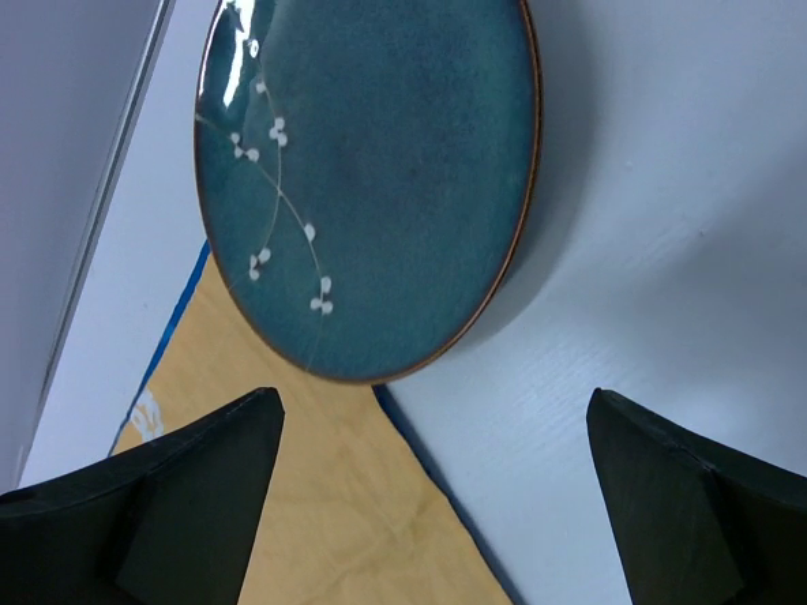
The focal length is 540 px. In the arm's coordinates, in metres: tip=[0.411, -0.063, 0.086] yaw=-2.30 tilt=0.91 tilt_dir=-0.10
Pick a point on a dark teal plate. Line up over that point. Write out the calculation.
Dark teal plate: at (368, 130)
Spot straight below the gripper: (559, 350)
Offset right in the picture ≈ -0.092 m
Offset up in the picture ≈ 0.094 m
Picture right, in the arm's axes = (cos(yaw), sin(yaw)) = (cos(-2.30), sin(-2.30)) = (-0.666, -0.746)
Picture up, in the arm's axes = (-sin(yaw), cos(yaw)) = (0.746, -0.666)
Move = offset right × picture right + offset up × picture up = -0.092 × (-0.666, -0.746) + 0.094 × (0.746, -0.666) = (0.131, 0.006) m
Target = tip + move = (0.411, -0.063) + (0.131, 0.006) = (0.542, -0.057) m
Length of the move = √(0.131² + 0.006²) = 0.131 m
Lined up to begin with (within 0.02 m)? 0.131 ≥ 0.02, so no
